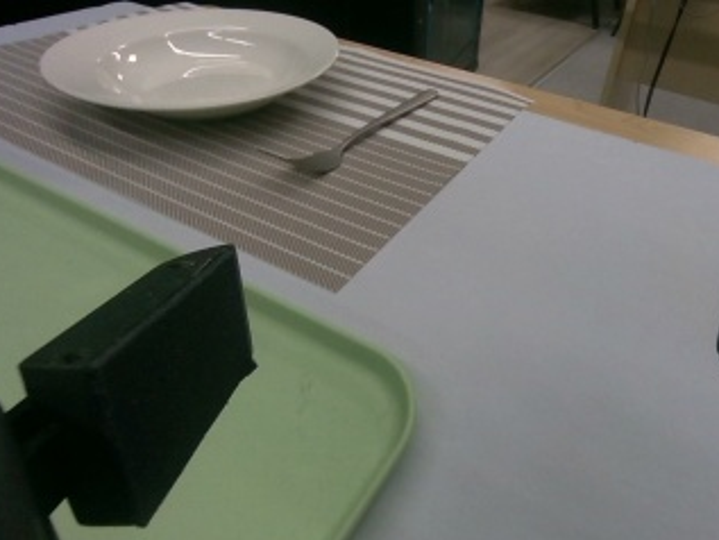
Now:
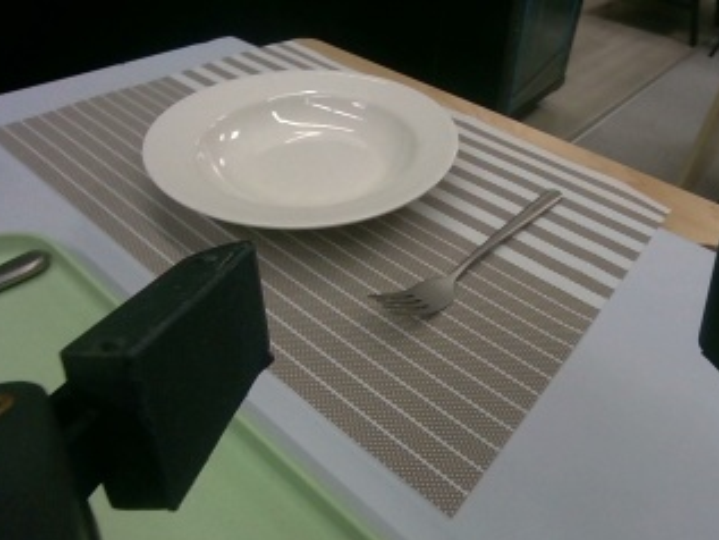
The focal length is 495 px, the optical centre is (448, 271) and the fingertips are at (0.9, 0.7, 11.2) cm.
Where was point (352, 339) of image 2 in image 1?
[249, 194]
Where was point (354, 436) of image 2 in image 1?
[252, 252]
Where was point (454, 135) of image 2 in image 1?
[336, 48]
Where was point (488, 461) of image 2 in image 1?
[368, 257]
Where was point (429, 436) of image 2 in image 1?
[317, 247]
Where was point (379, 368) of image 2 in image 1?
[274, 210]
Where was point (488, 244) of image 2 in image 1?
[368, 127]
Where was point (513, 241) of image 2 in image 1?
[394, 125]
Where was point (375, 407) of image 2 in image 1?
[269, 233]
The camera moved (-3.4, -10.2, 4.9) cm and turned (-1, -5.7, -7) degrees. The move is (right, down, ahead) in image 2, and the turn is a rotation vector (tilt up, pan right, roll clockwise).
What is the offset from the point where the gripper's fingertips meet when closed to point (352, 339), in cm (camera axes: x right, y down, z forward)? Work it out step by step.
Same point in image 1: (249, 194)
Lens distortion: small
Corrected for the turn = (249, 194) rotated by (1, 5.7, 7) degrees = (314, 168)
Disparity in y = 168 - 339 = -171 px
Pixels from centre = 168 - 271 = -103 px
Depth = (focal length * move down - pixels from centre * move ahead) / disparity = (495 * (-10.2) - (-103) * 4.9) / (-171) = (-5049 - (-504.7)) / (-171) = -4544.3 / (-171) = 26.6 cm
Right of the camera = (x - centre x) * depth / focal length = (352 - 448) * 26.6 / 495 = -5.2 cm
Down from the camera = (y - centre y) * depth / focal length = (339 - 271) * 26.6 / 495 = 3.7 cm
Offset = (right, down, depth) - fingertips = (-5.2, 3.7, 26.6) - (0.9, 0.7, 11.2) = (-6.1, 3.0, 15.4) cm
Would the fingertips close on that exact spot? no
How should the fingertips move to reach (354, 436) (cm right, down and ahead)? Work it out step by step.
Same point in image 1: (252, 252)
Lens distortion: small
Corrected for the turn = (252, 252) rotated by (1, 5.7, 7) degrees = (311, 224)
Disparity in y = 224 - 436 = -212 px
Pixels from centre = 224 - 271 = -47 px
Depth = (focal length * move down - pixels from centre * move ahead) / disparity = (495 * (-10.2) - (-47) * 4.9) / (-212) = (-5049 - (-230.3)) / (-212) = -4818.7 / (-212) = 22.7 cm
Right of the camera = (x - centre x) * depth / focal length = (354 - 448) * 22.7 / 495 = -4.3 cm
Down from the camera = (y - centre y) * depth / focal length = (436 - 271) * 22.7 / 495 = 7.6 cm
Offset = (right, down, depth) - fingertips = (-4.3, 7.6, 22.7) - (0.9, 0.7, 11.2) = (-5.2, 6.9, 11.5) cm
Would the fingertips close on that exact spot? no
